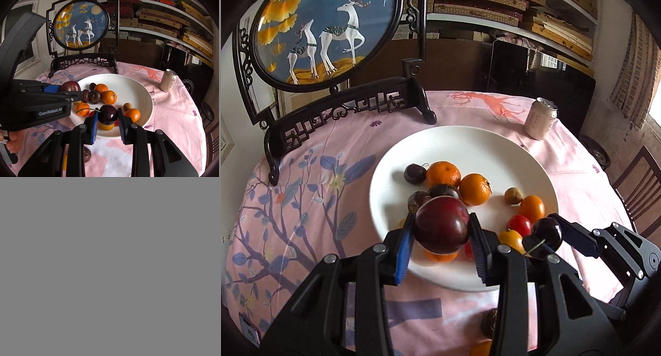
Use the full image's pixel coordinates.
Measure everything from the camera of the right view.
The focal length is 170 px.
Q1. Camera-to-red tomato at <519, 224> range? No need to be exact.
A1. 17cm.

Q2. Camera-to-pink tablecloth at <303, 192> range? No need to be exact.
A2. 21cm.

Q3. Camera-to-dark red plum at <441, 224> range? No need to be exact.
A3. 10cm.

